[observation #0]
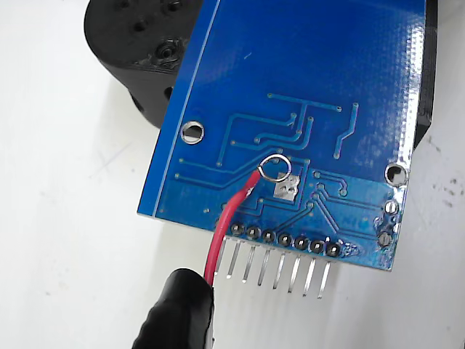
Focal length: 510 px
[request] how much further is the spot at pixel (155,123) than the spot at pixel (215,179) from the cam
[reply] about 8.8 cm
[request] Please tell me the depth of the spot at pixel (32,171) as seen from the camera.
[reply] about 26.1 cm
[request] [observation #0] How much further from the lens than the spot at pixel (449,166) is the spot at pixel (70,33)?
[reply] about 5.3 cm
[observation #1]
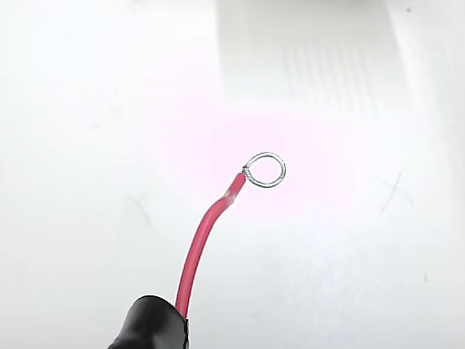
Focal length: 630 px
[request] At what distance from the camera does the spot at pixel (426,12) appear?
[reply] about 30.5 cm
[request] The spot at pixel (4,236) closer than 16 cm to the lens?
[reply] no
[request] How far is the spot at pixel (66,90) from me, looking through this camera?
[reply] about 28.1 cm
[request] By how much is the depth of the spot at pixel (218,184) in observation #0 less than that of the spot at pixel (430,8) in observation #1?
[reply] 14.5 cm
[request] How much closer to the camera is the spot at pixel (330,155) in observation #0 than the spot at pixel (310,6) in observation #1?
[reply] 14.6 cm
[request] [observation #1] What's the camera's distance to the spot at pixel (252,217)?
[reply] about 25.4 cm
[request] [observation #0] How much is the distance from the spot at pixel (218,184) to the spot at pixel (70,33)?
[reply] about 18.3 cm
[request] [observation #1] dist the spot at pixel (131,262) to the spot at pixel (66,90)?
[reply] about 9.1 cm
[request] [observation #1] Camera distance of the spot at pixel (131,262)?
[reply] about 24.4 cm
